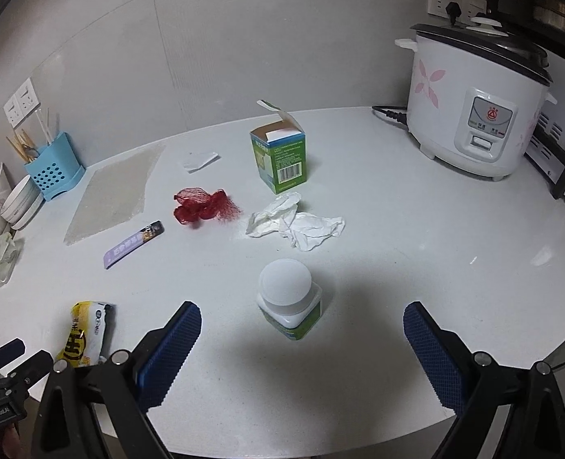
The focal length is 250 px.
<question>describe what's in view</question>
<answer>A white table with a rice cooker, an open green box, a white-capped container, a red mesh bundle, crumpled tissue and a few wrappers, with dark gripper fingers at the bottom.</answer>
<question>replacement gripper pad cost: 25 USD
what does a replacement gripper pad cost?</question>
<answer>25 USD</answer>
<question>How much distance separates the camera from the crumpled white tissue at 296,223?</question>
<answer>about 27.3 centimetres</answer>
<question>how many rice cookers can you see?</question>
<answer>just one</answer>
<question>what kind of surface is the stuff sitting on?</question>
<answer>a smooth white tabletop</answer>
